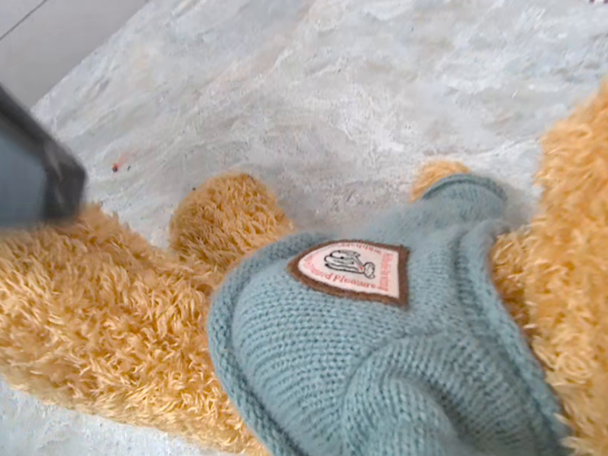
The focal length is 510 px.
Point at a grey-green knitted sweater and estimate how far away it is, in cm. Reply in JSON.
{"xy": [379, 348], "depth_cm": 13.3}
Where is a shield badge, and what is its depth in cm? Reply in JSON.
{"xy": [351, 270], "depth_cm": 15.3}
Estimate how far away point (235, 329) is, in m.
0.16
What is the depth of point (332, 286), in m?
0.15
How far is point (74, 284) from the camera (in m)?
0.18
